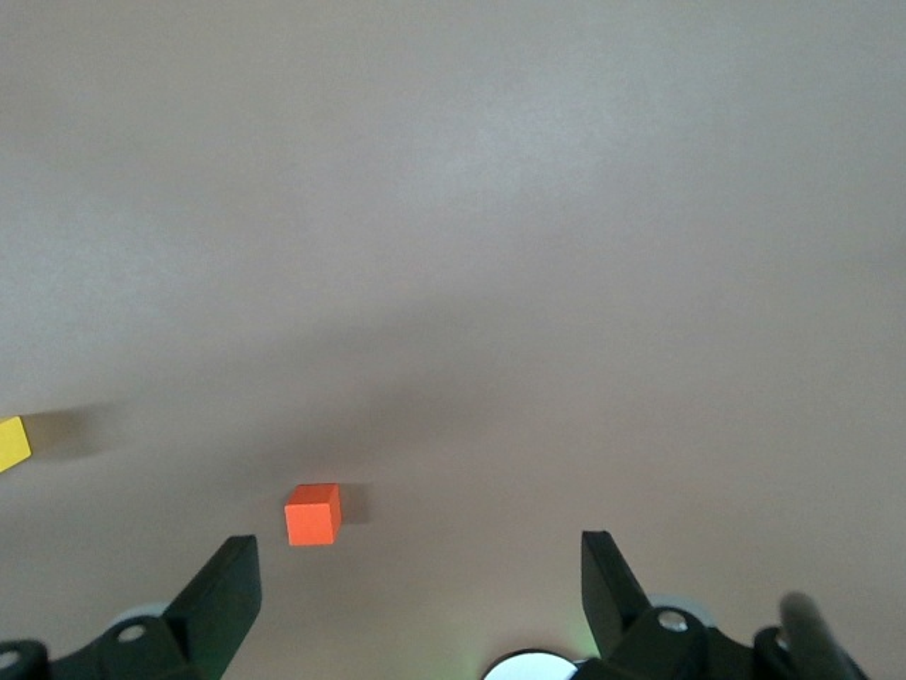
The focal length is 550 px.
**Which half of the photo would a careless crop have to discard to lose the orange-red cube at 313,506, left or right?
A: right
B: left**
B

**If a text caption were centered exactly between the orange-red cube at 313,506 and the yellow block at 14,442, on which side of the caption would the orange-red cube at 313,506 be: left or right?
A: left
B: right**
B

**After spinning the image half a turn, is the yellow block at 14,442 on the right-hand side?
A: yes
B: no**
A

